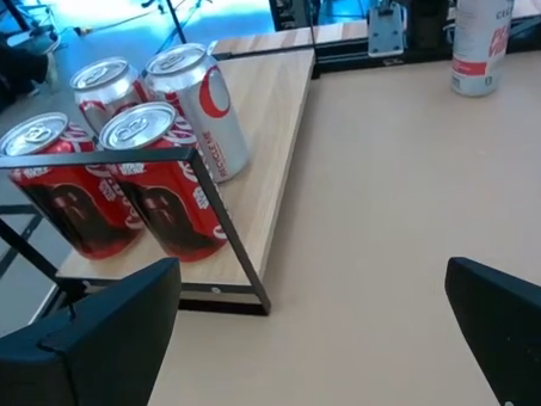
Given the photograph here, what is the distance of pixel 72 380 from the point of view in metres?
0.060

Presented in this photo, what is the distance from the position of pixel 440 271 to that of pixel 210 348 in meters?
0.202

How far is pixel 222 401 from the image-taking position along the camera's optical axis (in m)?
0.288

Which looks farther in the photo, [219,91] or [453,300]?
[219,91]

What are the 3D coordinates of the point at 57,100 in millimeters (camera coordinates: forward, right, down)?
(2832, -1543, -741)

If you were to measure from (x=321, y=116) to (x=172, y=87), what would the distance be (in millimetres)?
246

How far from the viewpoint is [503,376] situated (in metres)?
0.083

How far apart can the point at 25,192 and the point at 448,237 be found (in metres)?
0.350

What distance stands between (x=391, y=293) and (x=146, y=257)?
0.214m

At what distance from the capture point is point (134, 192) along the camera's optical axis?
0.271 m

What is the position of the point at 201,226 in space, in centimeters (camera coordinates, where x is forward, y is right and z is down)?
(30.1, -5.3, 1.8)

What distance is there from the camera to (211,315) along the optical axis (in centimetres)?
34.4

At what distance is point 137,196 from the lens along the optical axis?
27.2 cm

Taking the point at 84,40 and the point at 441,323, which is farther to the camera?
the point at 84,40

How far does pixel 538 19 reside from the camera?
1.653 feet

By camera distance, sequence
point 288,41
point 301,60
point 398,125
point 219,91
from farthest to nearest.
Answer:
point 288,41 → point 301,60 → point 398,125 → point 219,91

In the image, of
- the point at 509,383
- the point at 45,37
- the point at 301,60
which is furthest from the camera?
the point at 45,37

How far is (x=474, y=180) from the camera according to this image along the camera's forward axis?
37.8cm

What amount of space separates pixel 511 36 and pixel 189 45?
0.436 metres

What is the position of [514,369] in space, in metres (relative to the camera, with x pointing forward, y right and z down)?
(0.079, 0.051, 0.035)

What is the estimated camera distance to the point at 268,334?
317mm

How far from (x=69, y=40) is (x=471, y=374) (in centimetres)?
439.2

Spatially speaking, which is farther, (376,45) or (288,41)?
(288,41)
